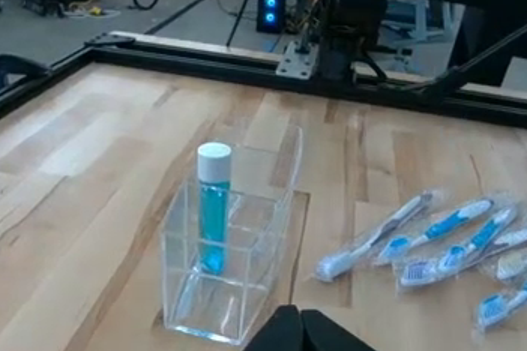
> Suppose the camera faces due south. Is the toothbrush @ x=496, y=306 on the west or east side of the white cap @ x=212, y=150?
west
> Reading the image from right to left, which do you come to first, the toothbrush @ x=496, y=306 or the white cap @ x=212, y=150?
the toothbrush
